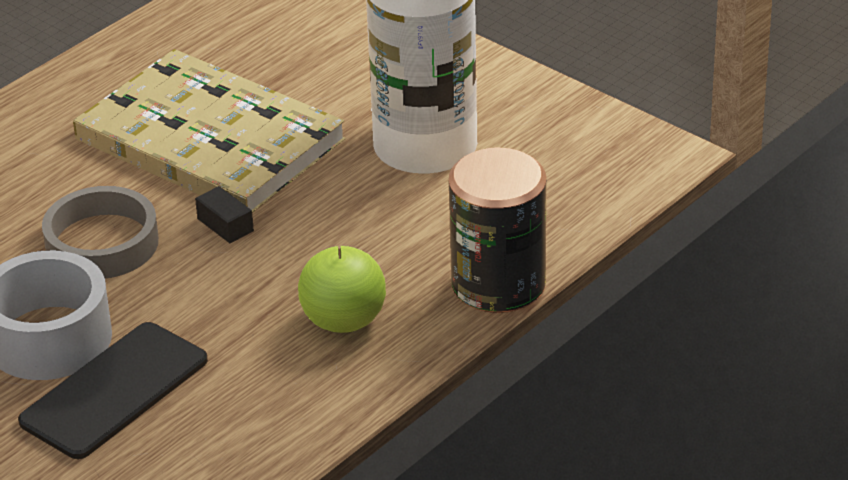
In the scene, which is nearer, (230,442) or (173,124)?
(230,442)

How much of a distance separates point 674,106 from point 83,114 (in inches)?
67.32

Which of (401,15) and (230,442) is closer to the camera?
(230,442)

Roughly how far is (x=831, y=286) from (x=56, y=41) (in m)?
2.521

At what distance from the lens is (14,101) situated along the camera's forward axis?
2.129m

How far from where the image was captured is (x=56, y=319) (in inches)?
74.64

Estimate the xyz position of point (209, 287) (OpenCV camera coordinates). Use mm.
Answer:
(-169, 37, 1921)

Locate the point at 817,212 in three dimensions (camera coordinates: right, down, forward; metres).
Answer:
(0.228, -0.016, 1.416)

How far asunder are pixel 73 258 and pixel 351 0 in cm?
47.7

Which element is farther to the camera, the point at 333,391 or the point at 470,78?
the point at 470,78

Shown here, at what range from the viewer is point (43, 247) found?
196.7 cm

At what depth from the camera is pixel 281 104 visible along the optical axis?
6.826 feet

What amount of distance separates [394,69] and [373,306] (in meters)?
0.227

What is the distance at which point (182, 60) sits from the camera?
2.137 m

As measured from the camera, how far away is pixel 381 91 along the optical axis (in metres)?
1.999

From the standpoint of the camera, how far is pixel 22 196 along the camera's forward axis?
6.630 feet

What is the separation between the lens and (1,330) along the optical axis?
182.0 centimetres
